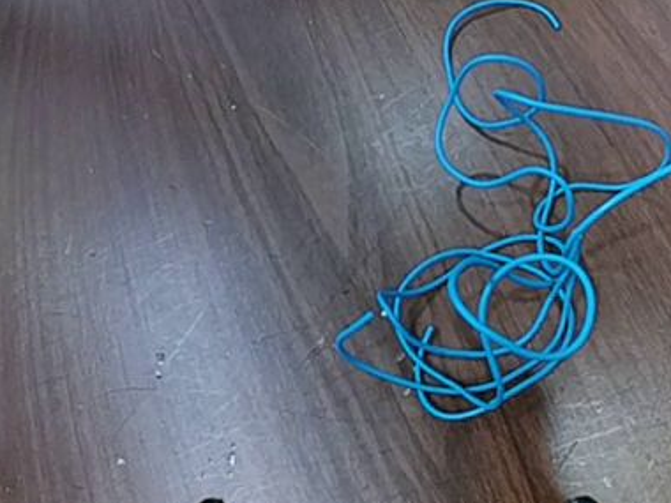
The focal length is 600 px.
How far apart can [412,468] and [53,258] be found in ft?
0.613

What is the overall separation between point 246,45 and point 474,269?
15.2 centimetres

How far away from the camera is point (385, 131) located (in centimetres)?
22.6

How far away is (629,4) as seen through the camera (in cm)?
21.0

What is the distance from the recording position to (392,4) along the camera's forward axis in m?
0.247

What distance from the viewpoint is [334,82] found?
24.2 cm

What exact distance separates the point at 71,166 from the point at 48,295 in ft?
0.217

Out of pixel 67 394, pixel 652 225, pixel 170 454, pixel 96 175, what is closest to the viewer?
pixel 652 225

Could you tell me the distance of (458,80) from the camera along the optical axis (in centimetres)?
22.3

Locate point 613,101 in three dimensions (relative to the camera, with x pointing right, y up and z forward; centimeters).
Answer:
(10.2, 5.5, 19.9)

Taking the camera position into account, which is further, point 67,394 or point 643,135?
point 67,394

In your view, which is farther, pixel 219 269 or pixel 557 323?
pixel 219 269

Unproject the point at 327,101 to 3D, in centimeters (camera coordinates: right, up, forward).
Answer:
(-0.4, 6.1, 24.0)

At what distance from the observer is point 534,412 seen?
0.575 feet

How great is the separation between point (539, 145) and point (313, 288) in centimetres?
9.6

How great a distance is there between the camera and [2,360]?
253 millimetres

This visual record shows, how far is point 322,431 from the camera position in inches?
7.70

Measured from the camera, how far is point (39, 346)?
24.8 cm

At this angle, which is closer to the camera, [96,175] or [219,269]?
[219,269]

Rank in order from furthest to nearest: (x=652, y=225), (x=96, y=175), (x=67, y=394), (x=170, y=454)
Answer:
1. (x=96, y=175)
2. (x=67, y=394)
3. (x=170, y=454)
4. (x=652, y=225)

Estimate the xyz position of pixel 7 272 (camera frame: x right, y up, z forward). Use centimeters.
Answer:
(-16.4, -1.2, 27.0)

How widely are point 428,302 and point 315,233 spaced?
0.165 ft

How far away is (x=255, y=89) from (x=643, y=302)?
18.0cm
